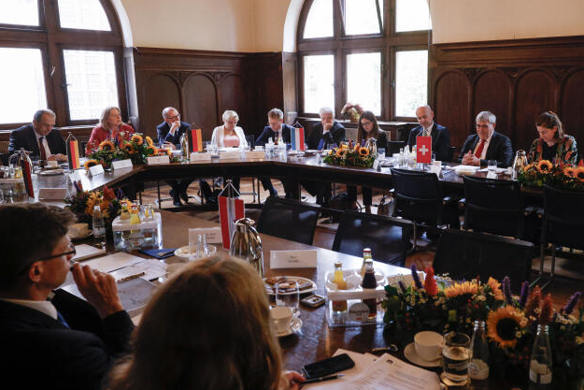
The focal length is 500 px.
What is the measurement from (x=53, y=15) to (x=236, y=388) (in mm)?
7479

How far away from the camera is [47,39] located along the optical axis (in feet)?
23.4

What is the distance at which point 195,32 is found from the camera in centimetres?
828

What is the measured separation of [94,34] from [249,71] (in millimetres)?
2476

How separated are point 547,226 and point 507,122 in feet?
9.57

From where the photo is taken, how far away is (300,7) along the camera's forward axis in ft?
27.4

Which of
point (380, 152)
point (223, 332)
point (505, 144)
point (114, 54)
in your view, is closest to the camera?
point (223, 332)

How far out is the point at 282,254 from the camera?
241 centimetres

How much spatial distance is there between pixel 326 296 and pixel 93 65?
686cm

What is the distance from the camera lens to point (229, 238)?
2.37 meters

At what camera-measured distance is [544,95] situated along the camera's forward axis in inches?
223

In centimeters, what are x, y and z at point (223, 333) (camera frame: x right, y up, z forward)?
(-11, -24, 90)

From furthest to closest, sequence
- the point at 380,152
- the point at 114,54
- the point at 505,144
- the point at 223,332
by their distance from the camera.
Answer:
1. the point at 114,54
2. the point at 380,152
3. the point at 505,144
4. the point at 223,332

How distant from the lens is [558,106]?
18.3ft

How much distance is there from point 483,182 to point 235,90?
608 centimetres

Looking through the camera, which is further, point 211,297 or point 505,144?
point 505,144

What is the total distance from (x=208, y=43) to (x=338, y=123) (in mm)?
3150

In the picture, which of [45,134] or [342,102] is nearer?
[45,134]

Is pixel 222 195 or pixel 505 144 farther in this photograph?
pixel 505 144

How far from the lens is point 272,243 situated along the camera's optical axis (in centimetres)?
273

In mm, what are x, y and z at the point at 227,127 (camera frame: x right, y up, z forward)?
(-811, 904, 6794)

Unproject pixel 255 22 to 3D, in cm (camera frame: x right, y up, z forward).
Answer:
(-59, 303, 883)

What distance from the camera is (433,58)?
6.60 m
